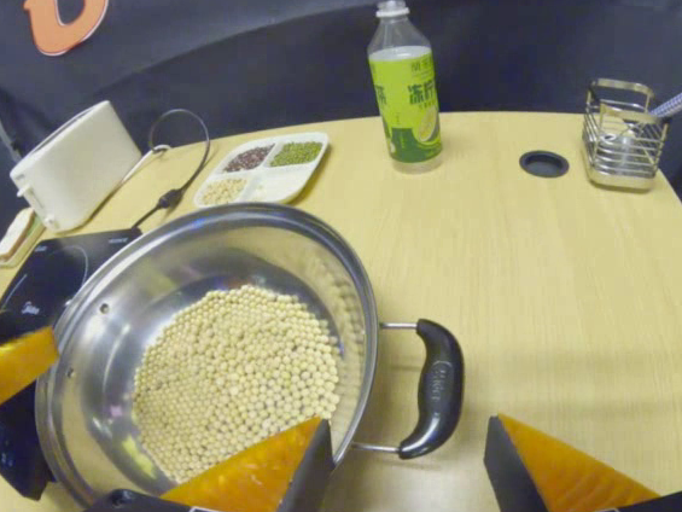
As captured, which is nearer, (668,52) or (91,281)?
(91,281)

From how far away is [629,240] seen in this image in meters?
0.271

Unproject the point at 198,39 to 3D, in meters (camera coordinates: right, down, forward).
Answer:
(-0.282, -0.451, 0.575)

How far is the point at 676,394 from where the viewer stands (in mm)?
168

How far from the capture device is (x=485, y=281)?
288 millimetres

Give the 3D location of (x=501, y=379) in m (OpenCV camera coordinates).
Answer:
(0.104, 0.093, 0.226)

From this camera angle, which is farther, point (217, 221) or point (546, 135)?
point (546, 135)

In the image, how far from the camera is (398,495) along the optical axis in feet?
0.622

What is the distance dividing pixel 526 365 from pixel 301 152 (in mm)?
394

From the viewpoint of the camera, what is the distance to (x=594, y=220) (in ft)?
0.985

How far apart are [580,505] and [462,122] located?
51.9 cm

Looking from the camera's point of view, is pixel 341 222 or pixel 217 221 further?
pixel 341 222

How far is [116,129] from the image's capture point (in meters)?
0.591

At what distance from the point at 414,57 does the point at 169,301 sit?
1.108ft

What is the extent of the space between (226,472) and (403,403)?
16.2 centimetres

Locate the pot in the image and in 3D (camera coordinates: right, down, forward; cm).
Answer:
(179, 267), at (-14.4, 1.0, 32.1)

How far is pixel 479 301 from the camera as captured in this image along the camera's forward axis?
10.89 inches

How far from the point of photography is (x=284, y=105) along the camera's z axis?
66.7 cm
